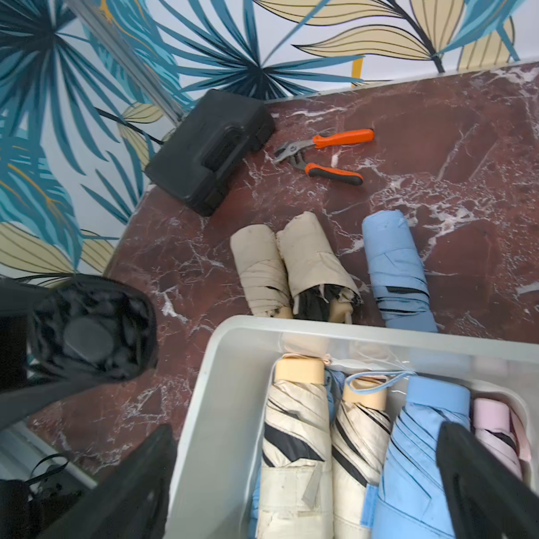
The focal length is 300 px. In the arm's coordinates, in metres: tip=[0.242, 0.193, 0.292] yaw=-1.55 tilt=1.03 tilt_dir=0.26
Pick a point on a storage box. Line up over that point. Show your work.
Storage box: at (229, 373)
Going straight down, the gripper lands at: (395, 448)
Gap right in the image ~ -0.147 m
Gap up in the image ~ 0.058 m
Image right, in the arm's axes = (cos(yaw), sin(yaw)) = (cos(-1.55), sin(-1.55)) = (0.021, -1.000)
Image up, in the arm's axes = (-sin(yaw), cos(yaw)) = (1.000, 0.021)
Move = gap right * image right + gap up * image up = -0.147 * (0.021, -1.000) + 0.058 * (1.000, 0.021) = (0.055, 0.148) m
Target = tip + move = (0.242, 0.193) + (0.055, 0.148) = (0.297, 0.341) m
Distance to move = sqrt(0.055**2 + 0.148**2) = 0.158 m
Already lined up (within 0.02 m)? 0.158 >= 0.02, so no
